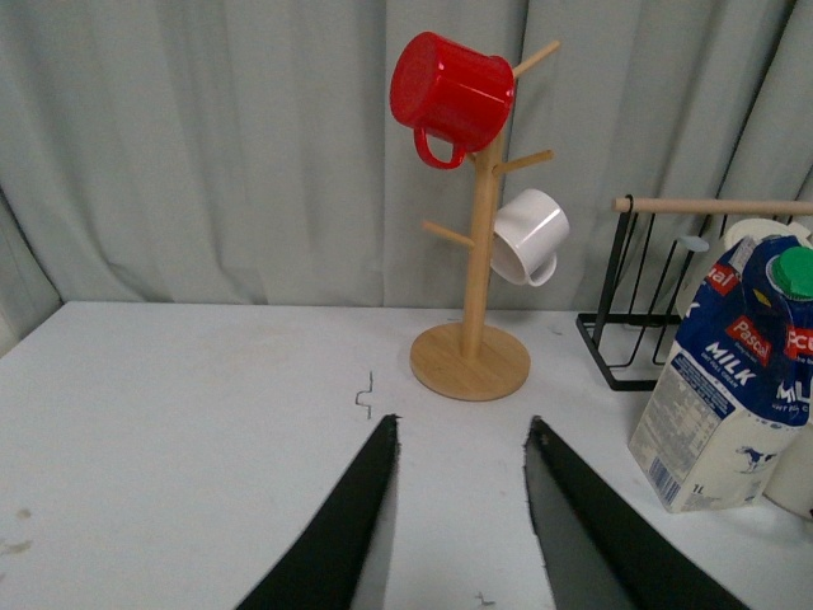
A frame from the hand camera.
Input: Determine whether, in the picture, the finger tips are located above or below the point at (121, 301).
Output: below
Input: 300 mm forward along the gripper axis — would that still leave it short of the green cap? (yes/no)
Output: no
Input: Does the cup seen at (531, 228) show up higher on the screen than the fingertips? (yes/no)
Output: yes
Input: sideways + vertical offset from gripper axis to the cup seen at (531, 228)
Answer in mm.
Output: right 107, then down 97
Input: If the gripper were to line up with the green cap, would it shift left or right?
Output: right
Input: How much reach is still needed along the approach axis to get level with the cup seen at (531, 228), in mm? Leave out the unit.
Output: 368
